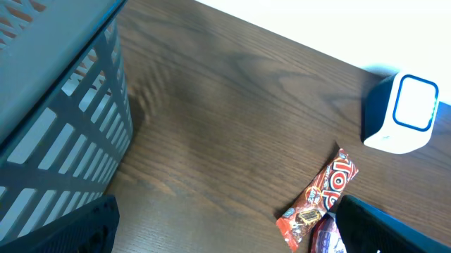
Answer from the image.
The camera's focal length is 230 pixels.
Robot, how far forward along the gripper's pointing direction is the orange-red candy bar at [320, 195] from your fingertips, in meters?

0.195 m

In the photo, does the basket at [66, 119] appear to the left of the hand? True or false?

true

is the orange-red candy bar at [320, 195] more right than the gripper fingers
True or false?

true

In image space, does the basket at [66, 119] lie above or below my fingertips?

above

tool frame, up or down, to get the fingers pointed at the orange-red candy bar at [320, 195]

down

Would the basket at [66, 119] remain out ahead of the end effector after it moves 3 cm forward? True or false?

true

